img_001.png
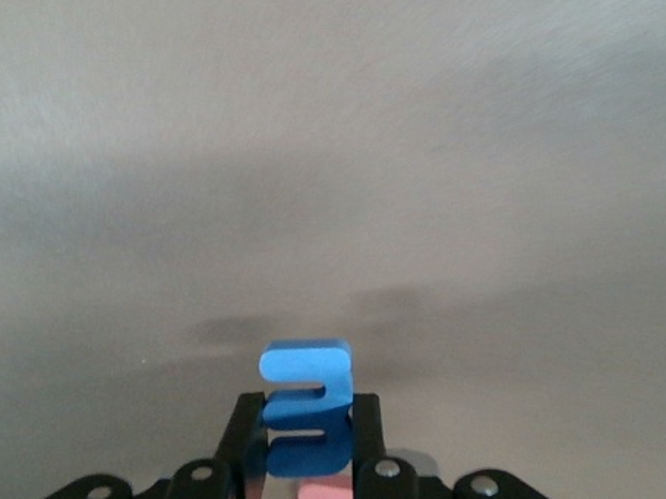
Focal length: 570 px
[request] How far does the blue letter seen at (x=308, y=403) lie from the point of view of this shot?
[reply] Looks like 6.0 inches.
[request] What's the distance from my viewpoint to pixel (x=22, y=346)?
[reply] 8.3 inches from the camera.
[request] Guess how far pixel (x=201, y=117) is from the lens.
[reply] It's 7.5 inches away.
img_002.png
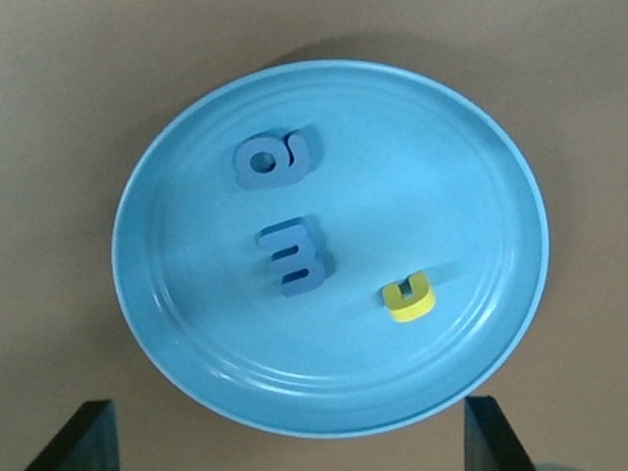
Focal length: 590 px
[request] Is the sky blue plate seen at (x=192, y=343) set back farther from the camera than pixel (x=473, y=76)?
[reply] yes
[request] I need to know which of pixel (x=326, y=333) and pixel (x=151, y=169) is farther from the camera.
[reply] Pixel (x=326, y=333) is the more distant one.
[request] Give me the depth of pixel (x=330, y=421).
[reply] Maybe 12.6 inches.
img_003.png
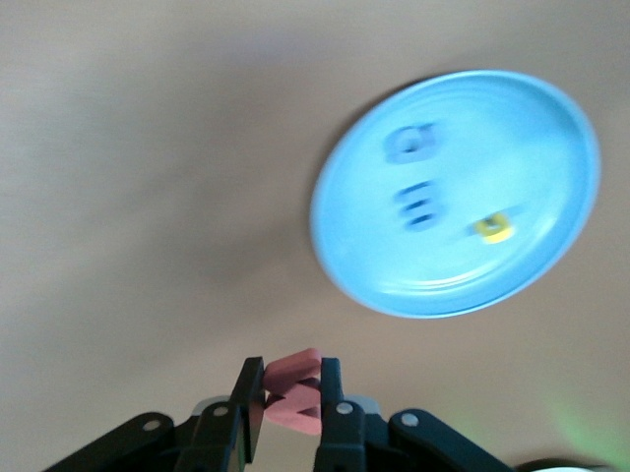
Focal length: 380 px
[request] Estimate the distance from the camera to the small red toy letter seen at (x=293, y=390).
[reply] It's about 5.9 inches away.
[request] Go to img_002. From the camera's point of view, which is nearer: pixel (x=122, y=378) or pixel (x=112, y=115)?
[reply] It's pixel (x=112, y=115).
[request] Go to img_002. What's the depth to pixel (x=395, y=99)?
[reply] Close to 9.8 inches.
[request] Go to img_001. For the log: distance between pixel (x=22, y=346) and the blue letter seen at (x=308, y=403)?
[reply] approx 4.8 inches
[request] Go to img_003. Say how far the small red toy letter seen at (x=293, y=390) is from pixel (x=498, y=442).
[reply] ~18.1 inches
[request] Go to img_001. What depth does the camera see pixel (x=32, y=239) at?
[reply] Pixel (x=32, y=239) sits about 7.9 inches away.
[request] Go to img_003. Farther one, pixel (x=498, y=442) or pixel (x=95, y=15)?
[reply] Probably pixel (x=498, y=442).
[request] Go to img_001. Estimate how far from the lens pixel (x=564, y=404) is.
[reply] Roughly 8.3 inches from the viewpoint.
